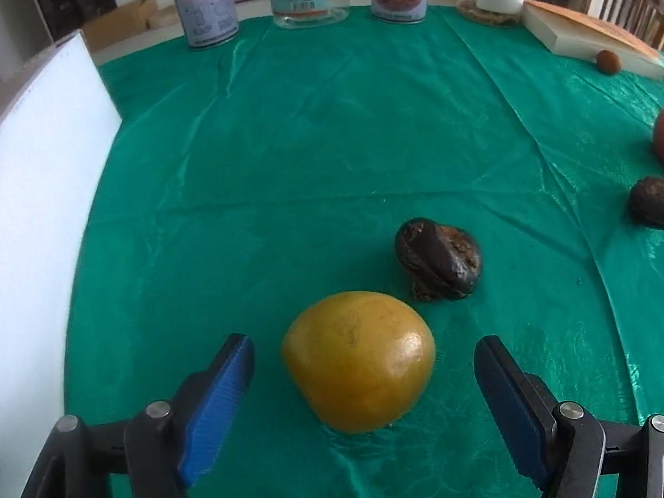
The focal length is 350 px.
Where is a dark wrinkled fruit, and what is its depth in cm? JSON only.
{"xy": [439, 259], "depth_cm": 13.1}
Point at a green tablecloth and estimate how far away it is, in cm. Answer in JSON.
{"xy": [310, 157], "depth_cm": 20.0}
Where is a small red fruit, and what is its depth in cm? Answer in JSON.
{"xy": [608, 61], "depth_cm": 27.0}
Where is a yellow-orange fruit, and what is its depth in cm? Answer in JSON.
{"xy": [359, 360], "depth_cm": 9.7}
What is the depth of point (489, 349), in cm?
10.1
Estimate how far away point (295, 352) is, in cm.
10.2
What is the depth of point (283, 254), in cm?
16.5
